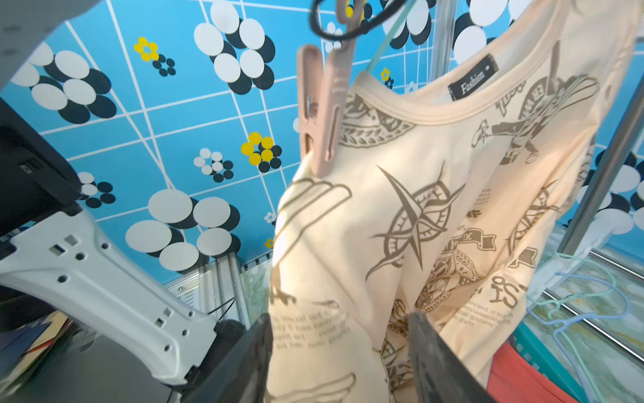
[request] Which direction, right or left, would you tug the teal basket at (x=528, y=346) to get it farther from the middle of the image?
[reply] Right.
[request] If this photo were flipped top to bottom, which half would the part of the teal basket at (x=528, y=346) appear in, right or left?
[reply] Right.
